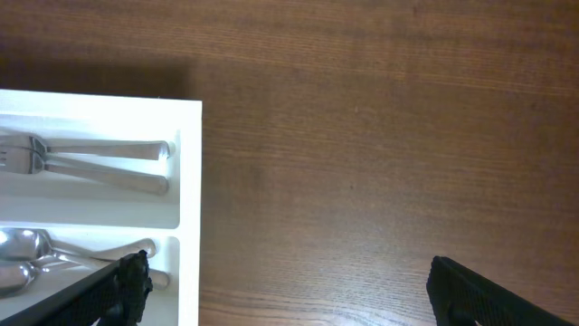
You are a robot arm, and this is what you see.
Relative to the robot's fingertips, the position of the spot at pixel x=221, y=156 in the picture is higher.
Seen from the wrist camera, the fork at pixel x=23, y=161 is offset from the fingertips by 27.5 centimetres to the left.
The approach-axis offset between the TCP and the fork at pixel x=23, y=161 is 20.1 centimetres.
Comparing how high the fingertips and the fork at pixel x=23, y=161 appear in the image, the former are lower.
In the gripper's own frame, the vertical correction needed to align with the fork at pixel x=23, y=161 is 5.4 centimetres down.
